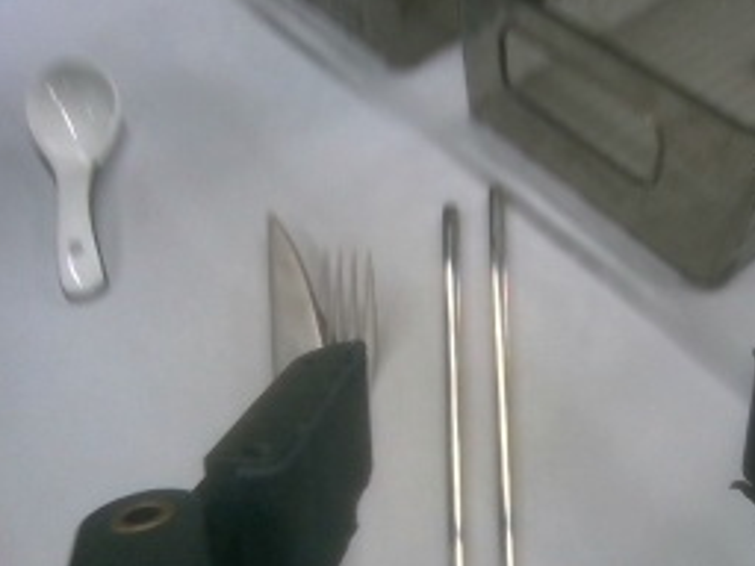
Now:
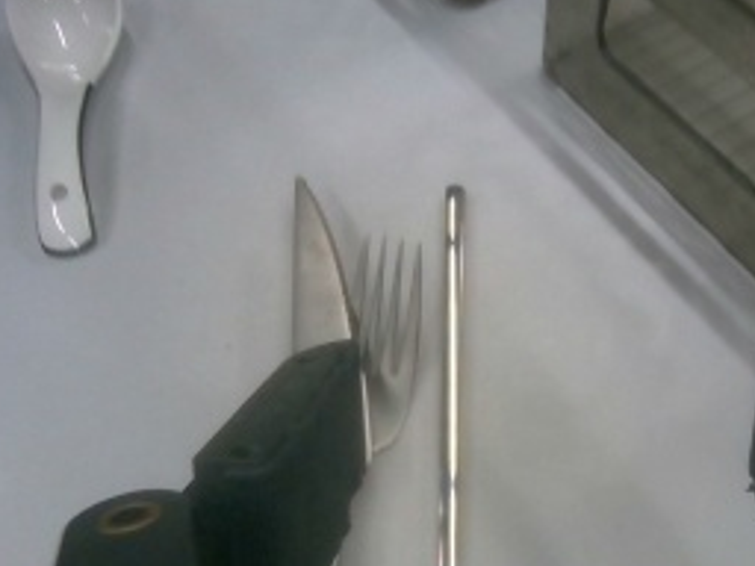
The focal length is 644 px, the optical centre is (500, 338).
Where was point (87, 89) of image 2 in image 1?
[94, 169]
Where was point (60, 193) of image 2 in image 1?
[77, 249]
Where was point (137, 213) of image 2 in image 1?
[140, 260]
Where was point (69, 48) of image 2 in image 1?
[77, 137]
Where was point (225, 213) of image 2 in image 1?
[213, 252]
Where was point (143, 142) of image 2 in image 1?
[142, 204]
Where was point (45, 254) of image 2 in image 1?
[66, 299]
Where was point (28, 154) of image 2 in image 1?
[47, 224]
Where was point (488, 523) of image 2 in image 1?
[444, 468]
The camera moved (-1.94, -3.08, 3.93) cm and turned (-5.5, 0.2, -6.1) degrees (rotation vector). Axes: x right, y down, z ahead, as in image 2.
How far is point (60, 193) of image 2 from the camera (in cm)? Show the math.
Match in image 1: (77, 249)
Lens distortion: small
Without the rotation = (77, 249) rotated by (5.5, -0.2, 6.1) degrees = (80, 139)
Disparity in y = 139 - 193 = -54 px
Pixels from centre = 139 - 338 = -199 px
Depth = (focal length * move down - pixels from centre * move ahead) / disparity = (644 * (-3.08) - (-199) * 3.93) / (-54) = (-1983.52 - (-782.07)) / (-54) = -1201.45 / (-54) = 22.2 cm
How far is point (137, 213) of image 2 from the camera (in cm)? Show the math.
Match in image 1: (140, 260)
Lens distortion: small
Without the rotation = (140, 260) rotated by (5.5, -0.2, 6.1) degrees = (144, 157)
Disparity in y = 157 - 213 = -56 px
Pixels from centre = 157 - 338 = -181 px
Depth = (focal length * move down - pixels from centre * move ahead) / disparity = (644 * (-3.08) - (-181) * 3.93) / (-56) = (-1983.52 - (-711.33)) / (-56) = -1272.19 / (-56) = 22.7 cm
